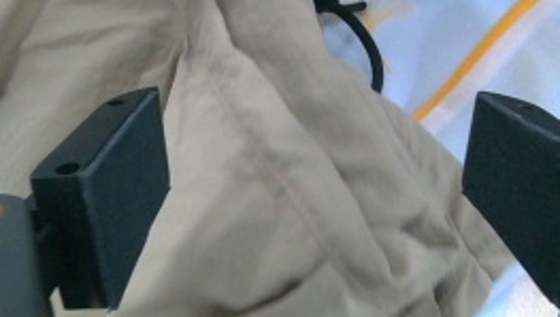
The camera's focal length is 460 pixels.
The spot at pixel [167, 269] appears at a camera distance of 12.5 centimetres.
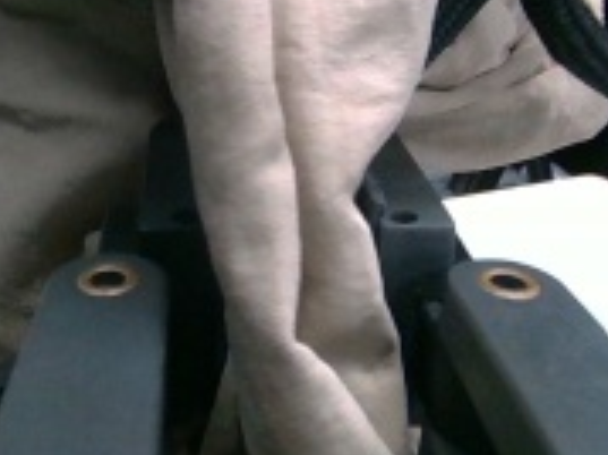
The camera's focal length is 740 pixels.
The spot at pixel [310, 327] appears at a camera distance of 7.6 centimetres.
